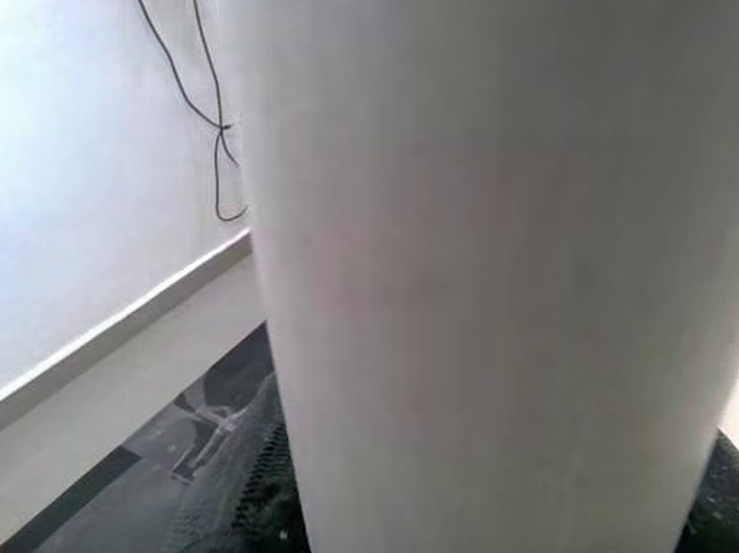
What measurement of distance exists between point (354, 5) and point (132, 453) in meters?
0.268

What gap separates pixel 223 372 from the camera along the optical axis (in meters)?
0.307

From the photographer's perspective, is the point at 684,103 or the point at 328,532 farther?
the point at 328,532

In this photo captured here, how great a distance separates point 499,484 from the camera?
0.055 metres

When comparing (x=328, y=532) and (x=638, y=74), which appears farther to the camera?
(x=328, y=532)

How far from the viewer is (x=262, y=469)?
6.6 cm

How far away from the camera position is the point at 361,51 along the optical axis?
0.042 meters

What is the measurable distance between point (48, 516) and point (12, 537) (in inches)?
0.53

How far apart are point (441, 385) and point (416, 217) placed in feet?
0.052

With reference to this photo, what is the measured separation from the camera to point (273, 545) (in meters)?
0.061

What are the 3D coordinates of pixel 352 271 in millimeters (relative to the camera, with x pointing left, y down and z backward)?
(1, 0, -49)

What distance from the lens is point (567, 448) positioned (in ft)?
0.174

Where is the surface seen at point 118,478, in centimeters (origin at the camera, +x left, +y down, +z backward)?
(10.8, 8.7, -25.5)

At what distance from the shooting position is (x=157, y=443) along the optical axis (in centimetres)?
27.0

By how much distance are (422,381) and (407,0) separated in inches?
1.20

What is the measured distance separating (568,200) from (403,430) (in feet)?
0.085

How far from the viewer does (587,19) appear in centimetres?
3.8

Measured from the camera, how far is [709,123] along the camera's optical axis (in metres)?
0.040

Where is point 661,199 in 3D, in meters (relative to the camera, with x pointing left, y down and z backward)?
(-0.022, -0.006, -0.042)

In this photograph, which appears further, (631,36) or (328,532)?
(328,532)
